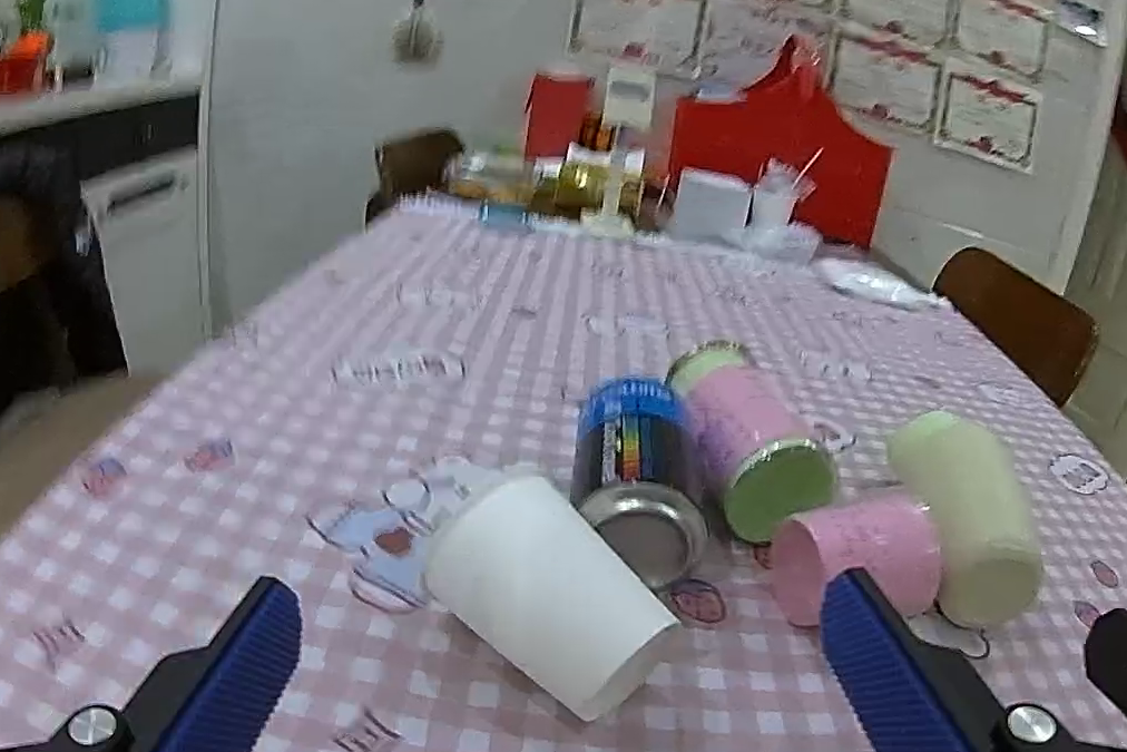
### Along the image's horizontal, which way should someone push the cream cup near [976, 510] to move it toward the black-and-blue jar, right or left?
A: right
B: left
B

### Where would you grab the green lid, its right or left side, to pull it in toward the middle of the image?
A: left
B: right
A

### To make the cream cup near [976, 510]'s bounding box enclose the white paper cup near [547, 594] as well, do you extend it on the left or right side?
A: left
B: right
A

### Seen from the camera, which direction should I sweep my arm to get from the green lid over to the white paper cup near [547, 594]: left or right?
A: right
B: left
B

